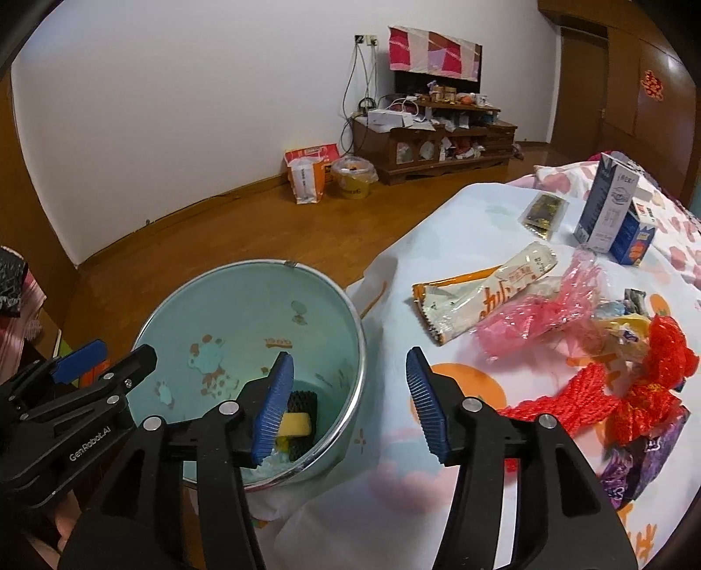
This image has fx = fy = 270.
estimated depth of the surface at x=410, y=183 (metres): 1.70
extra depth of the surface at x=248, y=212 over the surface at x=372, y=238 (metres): 0.26
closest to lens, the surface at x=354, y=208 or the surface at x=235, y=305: surface at x=235, y=305
